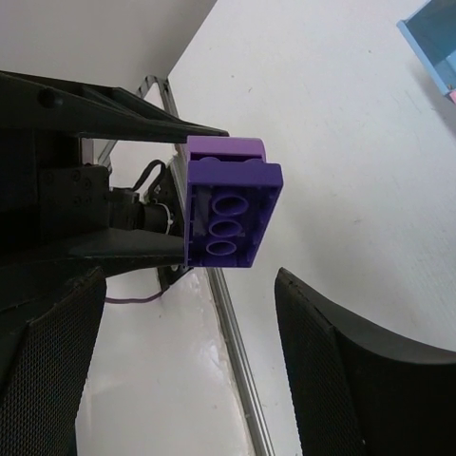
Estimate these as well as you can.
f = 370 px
Of two statements, 'the blue bin seen at x=446, y=32 is left of the centre' and 'the blue bin seen at x=446, y=32 is right of the centre', which is false, the second or the first? Answer in JSON.
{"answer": "the first"}
Is the blue bin seen at x=446, y=32 more or less of a hazard to an arm working on the left side of the view than to one on the right? Answer in JSON.
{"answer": "less"}
